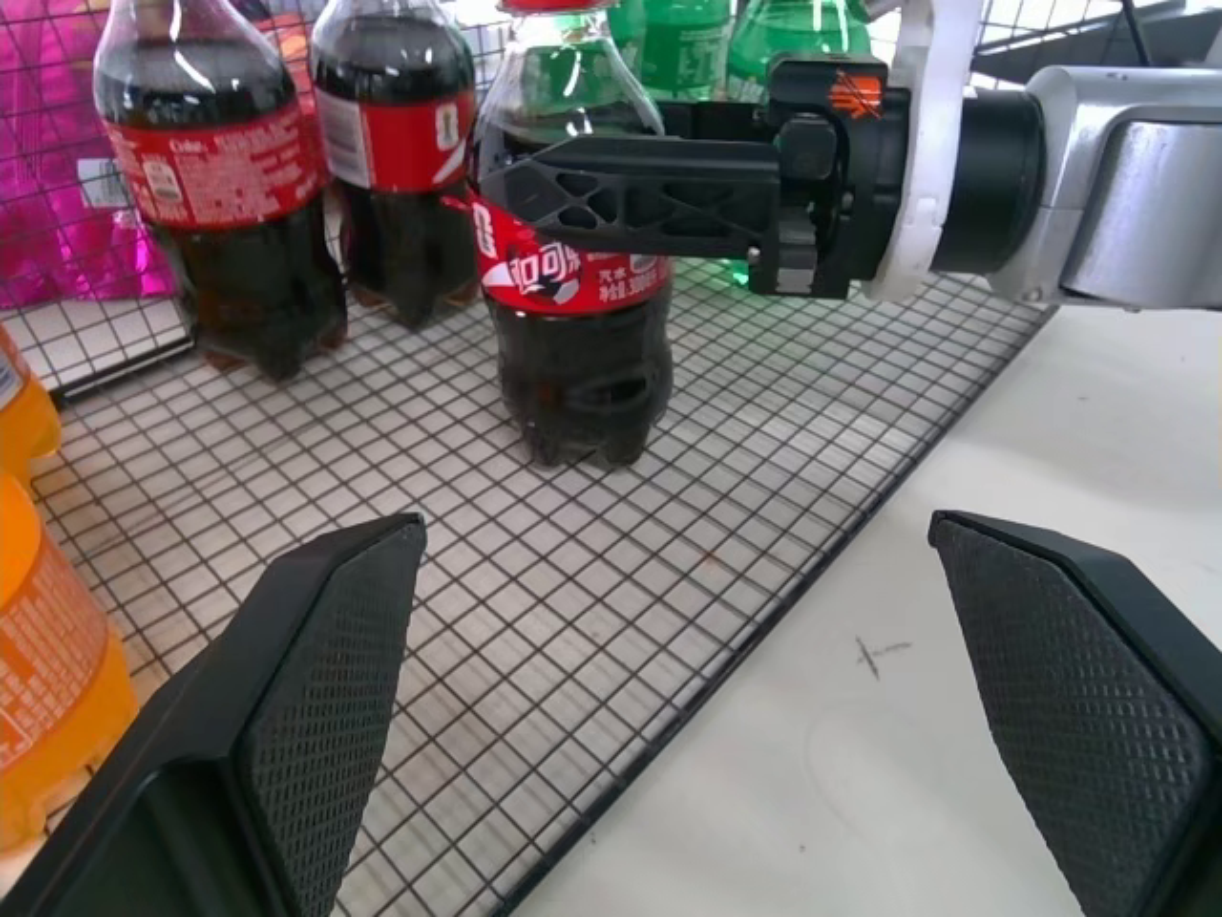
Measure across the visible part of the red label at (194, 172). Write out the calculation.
True size ≈ 6.2 cm
Endpoints: (127, 181), (318, 157)
Size in pixels = √((318 - 127)² + (181 - 157)²) = 193 px
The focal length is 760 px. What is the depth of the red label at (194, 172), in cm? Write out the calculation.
Depth = focal length · true size / size in pixels = 760 · 6.2 / 193 = 24.4 cm
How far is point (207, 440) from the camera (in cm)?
28.8
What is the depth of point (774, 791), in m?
0.193
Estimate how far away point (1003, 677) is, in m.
0.087
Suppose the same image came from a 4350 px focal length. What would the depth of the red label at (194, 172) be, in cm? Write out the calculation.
Depth = focal length · true size / size in pixels = 4350 · 6.2 / 193 = 139.7 cm
